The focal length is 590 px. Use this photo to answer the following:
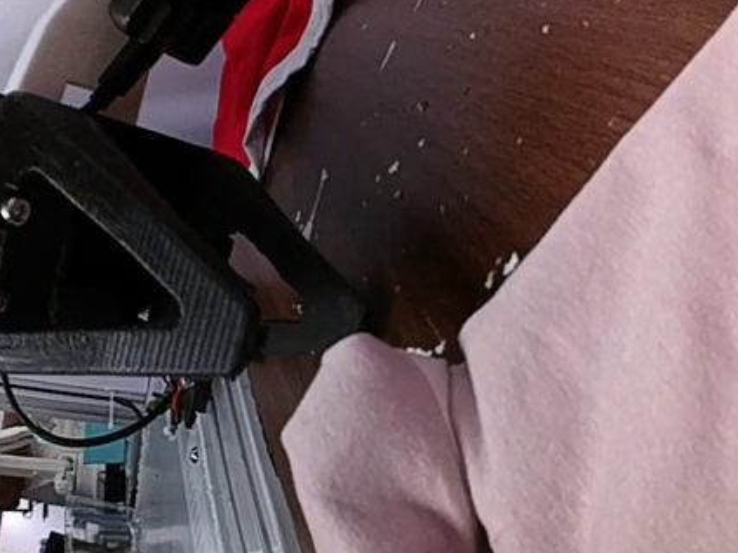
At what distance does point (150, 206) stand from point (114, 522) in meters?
0.741

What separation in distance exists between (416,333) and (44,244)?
9.6 cm

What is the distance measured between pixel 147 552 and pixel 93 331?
53.0cm

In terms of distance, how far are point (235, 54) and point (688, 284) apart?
1.122ft

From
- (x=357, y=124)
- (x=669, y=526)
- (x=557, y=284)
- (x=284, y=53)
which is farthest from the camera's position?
(x=284, y=53)

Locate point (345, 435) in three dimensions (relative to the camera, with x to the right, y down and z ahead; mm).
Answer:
(-4, 27, 99)

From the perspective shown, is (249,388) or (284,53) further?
(284,53)

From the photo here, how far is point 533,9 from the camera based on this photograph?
0.394 feet

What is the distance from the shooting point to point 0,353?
0.404 feet

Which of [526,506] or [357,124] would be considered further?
[357,124]

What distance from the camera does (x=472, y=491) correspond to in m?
0.089

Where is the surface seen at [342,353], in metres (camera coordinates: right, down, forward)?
(-0.005, 0.014, 0.108)

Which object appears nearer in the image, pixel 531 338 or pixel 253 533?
pixel 531 338

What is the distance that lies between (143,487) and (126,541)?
0.150 meters

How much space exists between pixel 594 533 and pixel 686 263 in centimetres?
3.7

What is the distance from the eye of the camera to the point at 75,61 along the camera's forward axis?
152 millimetres

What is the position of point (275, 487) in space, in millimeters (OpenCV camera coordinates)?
(-37, 82, 220)

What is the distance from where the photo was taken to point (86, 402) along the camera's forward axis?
0.623 m

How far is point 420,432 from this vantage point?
0.096 m

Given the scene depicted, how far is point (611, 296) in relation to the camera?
0.249 ft

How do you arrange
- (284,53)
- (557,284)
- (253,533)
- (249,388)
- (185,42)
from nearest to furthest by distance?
(557,284) → (185,42) → (253,533) → (249,388) → (284,53)

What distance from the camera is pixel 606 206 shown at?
8.1 cm

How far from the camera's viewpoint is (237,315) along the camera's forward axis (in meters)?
0.121
